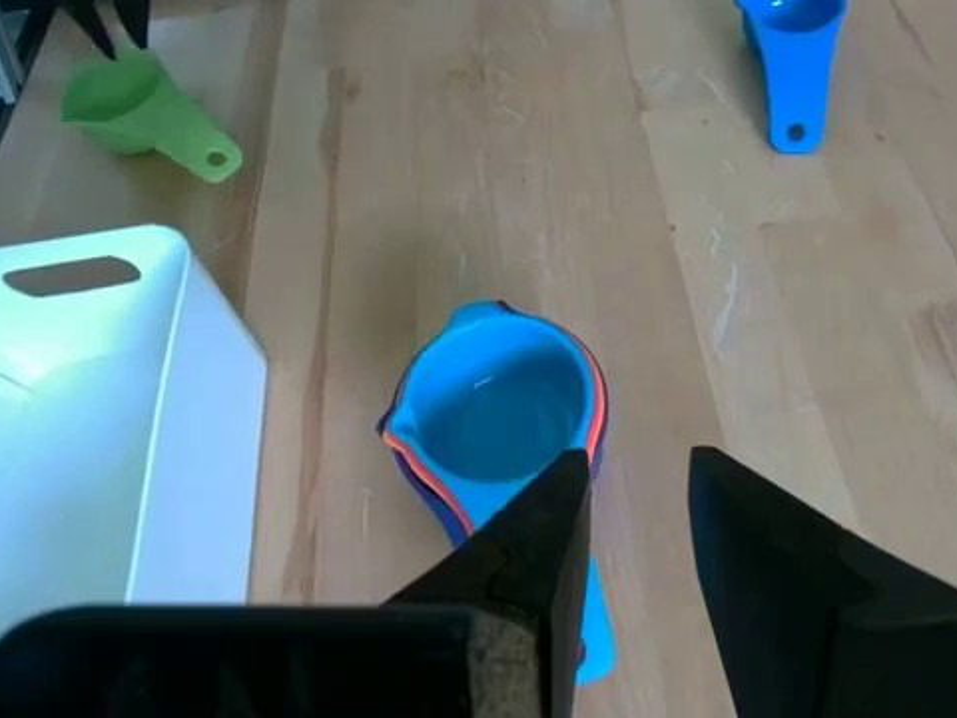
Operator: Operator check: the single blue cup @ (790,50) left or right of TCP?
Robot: right
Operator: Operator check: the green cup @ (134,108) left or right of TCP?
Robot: left
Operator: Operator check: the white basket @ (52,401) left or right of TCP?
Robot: left
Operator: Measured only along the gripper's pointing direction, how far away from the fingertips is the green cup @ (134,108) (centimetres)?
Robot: 32.2 cm
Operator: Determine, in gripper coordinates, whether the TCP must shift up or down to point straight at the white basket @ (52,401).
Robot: down
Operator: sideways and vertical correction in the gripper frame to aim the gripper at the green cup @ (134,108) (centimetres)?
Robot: left by 27.8 cm and up by 6.4 cm
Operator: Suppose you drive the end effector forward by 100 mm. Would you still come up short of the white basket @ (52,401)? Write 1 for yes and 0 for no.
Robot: 1
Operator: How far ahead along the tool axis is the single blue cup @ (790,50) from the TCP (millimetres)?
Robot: 322 mm
